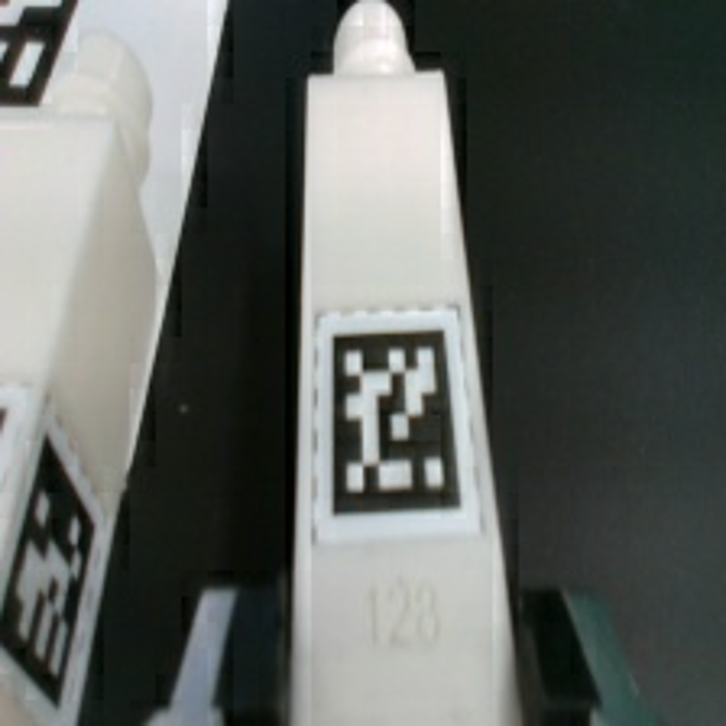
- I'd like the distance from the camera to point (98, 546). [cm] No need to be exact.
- 10 cm
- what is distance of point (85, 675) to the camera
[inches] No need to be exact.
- 4 in
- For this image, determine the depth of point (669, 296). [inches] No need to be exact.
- 5 in
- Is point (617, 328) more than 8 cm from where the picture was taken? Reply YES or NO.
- YES
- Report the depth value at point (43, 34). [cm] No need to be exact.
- 17 cm
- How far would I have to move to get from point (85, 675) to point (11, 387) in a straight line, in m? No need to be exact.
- 0.03 m
